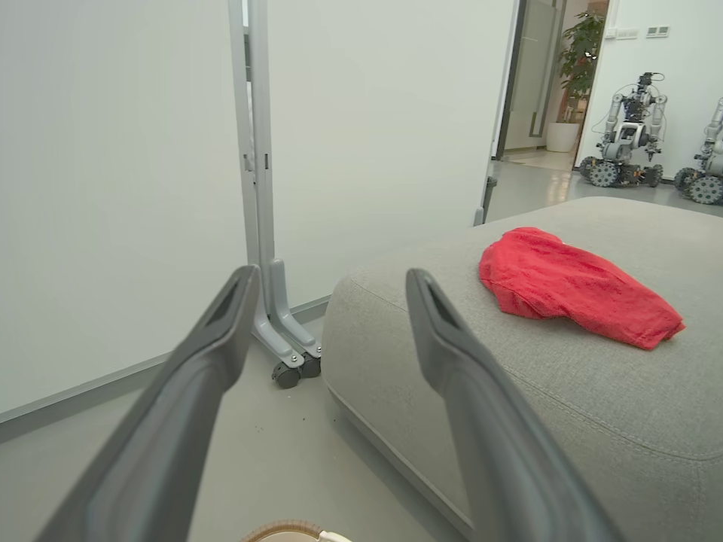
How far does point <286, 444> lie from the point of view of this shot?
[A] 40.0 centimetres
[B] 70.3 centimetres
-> [B]
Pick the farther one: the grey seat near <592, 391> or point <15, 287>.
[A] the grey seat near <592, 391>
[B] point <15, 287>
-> [B]
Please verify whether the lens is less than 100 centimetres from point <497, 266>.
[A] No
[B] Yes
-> [B]
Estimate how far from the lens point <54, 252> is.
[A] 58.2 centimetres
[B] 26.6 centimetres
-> [A]
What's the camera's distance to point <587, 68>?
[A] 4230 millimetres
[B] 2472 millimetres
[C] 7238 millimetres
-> [A]
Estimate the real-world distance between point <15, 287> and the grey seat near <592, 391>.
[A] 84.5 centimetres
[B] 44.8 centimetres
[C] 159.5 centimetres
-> [A]
